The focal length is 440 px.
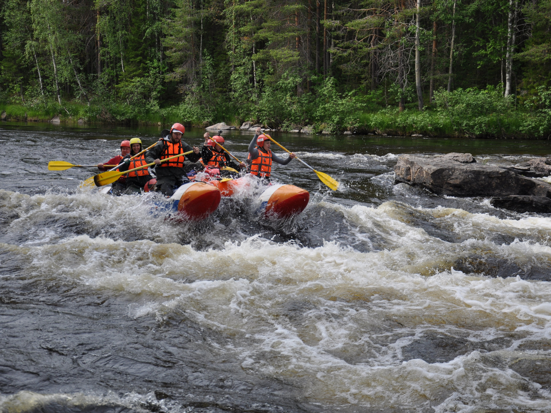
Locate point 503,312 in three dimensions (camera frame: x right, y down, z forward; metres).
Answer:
(2.32, 1.08, 4.51)

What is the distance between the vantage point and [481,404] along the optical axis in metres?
3.01

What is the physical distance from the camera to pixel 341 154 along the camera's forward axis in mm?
16273

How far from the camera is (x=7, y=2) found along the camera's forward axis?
3516 cm

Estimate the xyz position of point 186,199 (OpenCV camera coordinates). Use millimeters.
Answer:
(-1369, -102, 6836)

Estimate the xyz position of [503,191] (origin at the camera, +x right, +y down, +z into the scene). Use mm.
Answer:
(5100, -344, 9913)

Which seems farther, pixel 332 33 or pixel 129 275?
pixel 332 33

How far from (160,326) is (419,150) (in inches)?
584

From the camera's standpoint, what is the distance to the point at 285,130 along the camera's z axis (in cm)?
2742

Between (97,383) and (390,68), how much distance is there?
80.1 ft

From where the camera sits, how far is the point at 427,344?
3.85 metres

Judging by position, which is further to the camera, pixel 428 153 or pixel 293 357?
pixel 428 153

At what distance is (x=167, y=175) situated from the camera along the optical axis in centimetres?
804

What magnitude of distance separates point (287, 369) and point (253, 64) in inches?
1142

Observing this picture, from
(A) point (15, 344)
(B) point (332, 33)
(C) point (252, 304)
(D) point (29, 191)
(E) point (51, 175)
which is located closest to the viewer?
(A) point (15, 344)

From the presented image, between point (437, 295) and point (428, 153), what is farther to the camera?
point (428, 153)

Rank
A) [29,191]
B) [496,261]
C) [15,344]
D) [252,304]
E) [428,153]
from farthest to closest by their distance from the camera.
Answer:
[428,153], [29,191], [496,261], [252,304], [15,344]

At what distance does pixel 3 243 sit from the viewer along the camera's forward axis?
6.02 meters

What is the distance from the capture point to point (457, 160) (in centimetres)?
1224

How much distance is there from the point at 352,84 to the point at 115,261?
1082 inches

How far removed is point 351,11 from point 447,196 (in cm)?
2070

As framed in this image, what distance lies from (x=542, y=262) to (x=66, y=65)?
33.1 meters

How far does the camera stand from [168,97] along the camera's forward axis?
1370 inches
